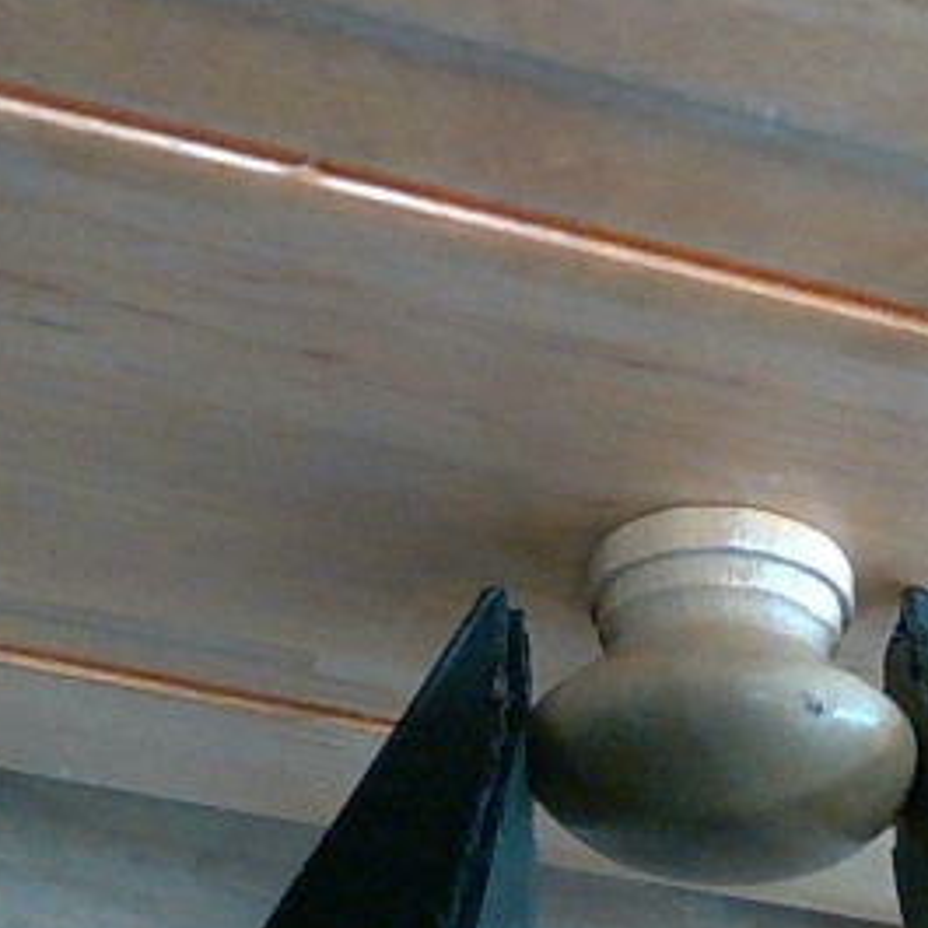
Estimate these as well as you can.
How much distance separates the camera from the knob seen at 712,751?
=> It's roughly 8.1cm from the lens.
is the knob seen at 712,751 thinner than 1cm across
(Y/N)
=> N.
